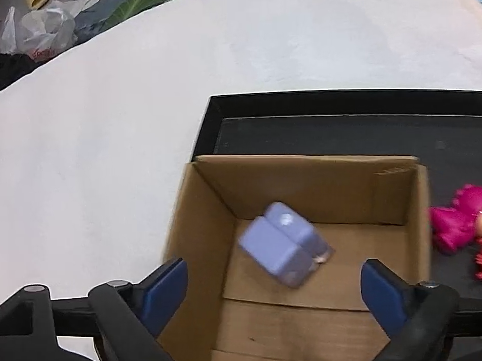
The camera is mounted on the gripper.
Need depth of the shallow black tray @ (469, 138) from the camera. (Unit: cm) Round it. Spell it out.
=> thirty-three centimetres
Need depth of the magenta figurine @ (478, 205) from the camera. (Unit: cm) Round it. Spell it out.
=> twenty-seven centimetres
Need depth of the lavender cube @ (281, 256) from the camera. (Unit: cm) Round it. Spell it out.
=> twenty-six centimetres
width of the lavender cube @ (281, 256)? (Unit: cm) Round it. Spell it out.
=> three centimetres
Determine the length of the lavender cube @ (281, 256). (Unit: cm) Round it. Spell it out.
=> six centimetres
